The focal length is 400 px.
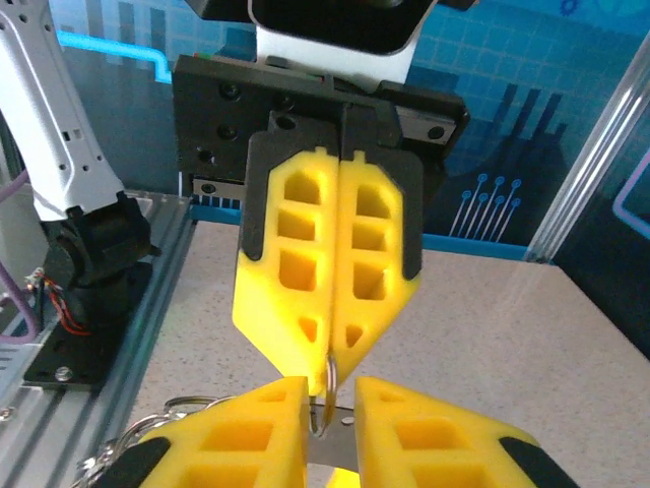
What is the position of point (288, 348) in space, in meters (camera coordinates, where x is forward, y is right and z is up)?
(0.100, -0.009, -0.025)

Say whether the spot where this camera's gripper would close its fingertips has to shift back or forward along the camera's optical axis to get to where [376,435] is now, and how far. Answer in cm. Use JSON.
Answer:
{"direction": "back", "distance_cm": 2.9}

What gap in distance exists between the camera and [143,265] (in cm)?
53.6

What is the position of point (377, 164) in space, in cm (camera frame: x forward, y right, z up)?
(11.9, 1.5, 2.5)

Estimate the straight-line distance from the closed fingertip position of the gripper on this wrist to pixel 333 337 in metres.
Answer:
0.01

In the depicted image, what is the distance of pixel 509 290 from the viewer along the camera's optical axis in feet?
2.26

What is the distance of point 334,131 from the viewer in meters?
0.12

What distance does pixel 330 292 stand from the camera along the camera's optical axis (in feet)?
0.34

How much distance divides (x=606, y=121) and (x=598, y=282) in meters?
0.29

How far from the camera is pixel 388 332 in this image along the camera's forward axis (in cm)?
53.7

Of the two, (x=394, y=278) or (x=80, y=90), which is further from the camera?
(x=80, y=90)

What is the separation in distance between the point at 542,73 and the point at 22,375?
2.729 ft

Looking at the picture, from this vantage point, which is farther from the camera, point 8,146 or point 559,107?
point 559,107

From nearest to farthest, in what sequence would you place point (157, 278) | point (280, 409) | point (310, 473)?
1. point (280, 409)
2. point (310, 473)
3. point (157, 278)

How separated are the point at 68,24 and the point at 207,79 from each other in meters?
0.62

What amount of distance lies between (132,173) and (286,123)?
666 millimetres

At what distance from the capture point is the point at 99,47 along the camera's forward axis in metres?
0.57

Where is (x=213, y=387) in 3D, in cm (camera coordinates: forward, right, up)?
(41.1, -11.7, -14.5)

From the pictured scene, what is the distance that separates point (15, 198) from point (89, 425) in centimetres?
45.1

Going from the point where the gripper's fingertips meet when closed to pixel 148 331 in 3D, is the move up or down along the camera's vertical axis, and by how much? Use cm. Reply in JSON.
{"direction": "down", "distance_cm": 6.2}

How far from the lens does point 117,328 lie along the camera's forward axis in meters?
0.44

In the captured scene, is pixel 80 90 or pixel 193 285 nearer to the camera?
pixel 193 285

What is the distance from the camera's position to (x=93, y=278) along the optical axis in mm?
377

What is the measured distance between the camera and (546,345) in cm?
58.1

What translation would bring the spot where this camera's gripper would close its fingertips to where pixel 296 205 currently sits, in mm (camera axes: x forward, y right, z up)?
(14, -10, 46)

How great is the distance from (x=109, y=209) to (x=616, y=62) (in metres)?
0.81

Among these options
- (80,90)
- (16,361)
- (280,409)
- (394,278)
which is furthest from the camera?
(80,90)
